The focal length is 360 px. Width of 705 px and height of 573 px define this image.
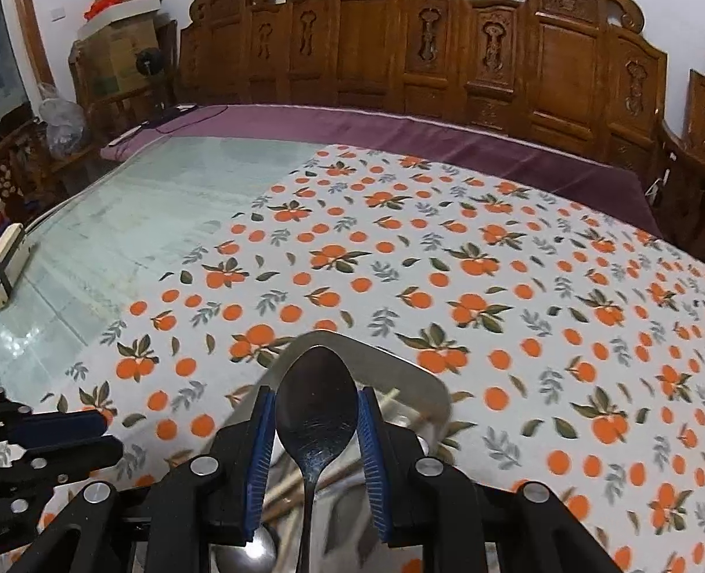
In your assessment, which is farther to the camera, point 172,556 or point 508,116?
point 508,116

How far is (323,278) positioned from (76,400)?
294mm

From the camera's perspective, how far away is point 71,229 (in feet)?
1.729

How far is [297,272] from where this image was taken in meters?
0.387

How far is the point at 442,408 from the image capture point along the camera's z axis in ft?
0.723

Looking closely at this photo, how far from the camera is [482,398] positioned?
0.268 m

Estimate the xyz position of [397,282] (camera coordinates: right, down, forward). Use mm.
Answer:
(47, -5, 369)

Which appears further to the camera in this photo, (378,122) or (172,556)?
(378,122)

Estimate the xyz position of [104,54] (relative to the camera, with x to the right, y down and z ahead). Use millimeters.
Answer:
(-1198, -1217, 1196)

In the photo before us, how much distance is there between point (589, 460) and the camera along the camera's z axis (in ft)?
0.711

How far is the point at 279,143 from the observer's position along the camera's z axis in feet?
2.225

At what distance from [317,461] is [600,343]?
32.6 cm

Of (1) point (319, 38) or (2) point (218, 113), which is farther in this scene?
(2) point (218, 113)

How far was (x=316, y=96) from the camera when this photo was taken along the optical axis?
4.165 feet

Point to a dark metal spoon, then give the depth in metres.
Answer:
(314,413), 0.111 metres

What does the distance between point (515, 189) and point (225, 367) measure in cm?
49.0

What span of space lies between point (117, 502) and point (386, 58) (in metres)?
1.350

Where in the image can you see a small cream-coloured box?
(0, 268)

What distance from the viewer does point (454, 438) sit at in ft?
0.805

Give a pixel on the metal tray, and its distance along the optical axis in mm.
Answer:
[425, 384], 232 mm
